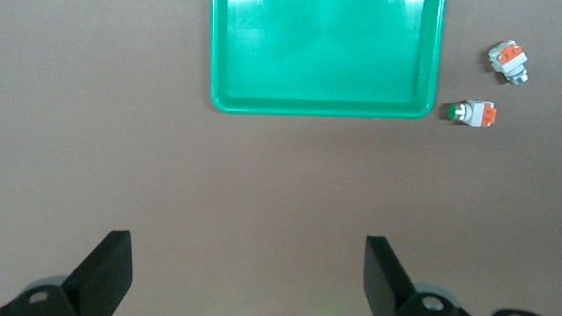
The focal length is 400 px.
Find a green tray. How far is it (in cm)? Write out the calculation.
Position in the image: (330, 28)
Edges: (211, 24), (441, 31)
Size in the image = √((441 − 211)² + (31 − 24)²) = 230 px
True size ≈ 33.6 cm
Distance = focal length × true size / size in the image = 400 × 33.6 / 230 = 58.4 cm
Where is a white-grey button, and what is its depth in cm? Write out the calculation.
Position in the image: (471, 114)
Edges: (447, 114), (495, 114)
Size in the image = 495 − 447 = 48 px
True size ≈ 7.0 cm
Distance = focal length × true size / size in the image = 400 × 7.0 / 48 = 58.3 cm
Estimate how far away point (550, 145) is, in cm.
64.1
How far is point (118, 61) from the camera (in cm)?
60.9
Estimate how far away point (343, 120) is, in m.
0.629
